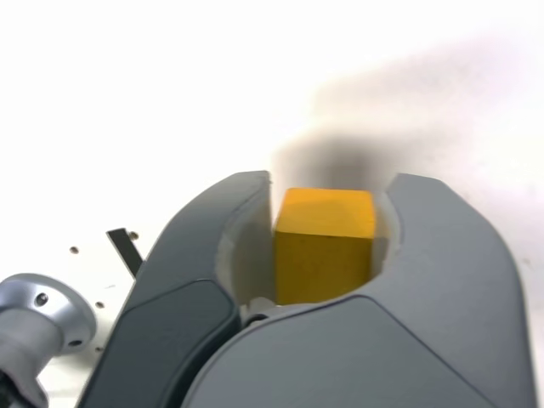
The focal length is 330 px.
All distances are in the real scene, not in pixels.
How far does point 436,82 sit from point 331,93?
6.7 cm

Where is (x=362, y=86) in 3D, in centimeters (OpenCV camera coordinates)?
(6.1, -7.8, 21.7)

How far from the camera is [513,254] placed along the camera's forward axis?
263mm

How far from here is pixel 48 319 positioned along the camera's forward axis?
1.038 feet

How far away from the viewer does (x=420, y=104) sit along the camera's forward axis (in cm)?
21.9

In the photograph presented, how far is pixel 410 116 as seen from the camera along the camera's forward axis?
22.3 cm

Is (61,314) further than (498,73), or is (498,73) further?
(61,314)

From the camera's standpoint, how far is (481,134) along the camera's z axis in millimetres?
224

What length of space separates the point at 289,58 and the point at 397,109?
8.0cm

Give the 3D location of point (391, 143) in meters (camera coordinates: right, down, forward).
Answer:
(0.086, -0.043, 0.232)

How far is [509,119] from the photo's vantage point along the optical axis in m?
0.218

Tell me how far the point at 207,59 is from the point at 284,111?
61 millimetres

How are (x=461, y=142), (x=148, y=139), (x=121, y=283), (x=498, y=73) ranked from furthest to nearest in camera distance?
(x=121, y=283)
(x=148, y=139)
(x=461, y=142)
(x=498, y=73)

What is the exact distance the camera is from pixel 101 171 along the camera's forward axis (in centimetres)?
26.5

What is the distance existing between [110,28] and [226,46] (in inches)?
3.06

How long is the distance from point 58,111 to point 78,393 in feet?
1.170

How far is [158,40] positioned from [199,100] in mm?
45

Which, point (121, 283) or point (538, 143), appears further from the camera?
point (121, 283)

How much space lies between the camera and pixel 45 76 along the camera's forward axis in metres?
0.234

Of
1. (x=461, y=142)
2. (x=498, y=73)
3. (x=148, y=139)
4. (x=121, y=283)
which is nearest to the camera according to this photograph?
(x=498, y=73)

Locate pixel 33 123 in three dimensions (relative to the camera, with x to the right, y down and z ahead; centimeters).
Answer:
(-18.0, -6.2, 25.1)

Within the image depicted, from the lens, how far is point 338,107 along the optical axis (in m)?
0.225

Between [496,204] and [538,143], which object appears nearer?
[538,143]
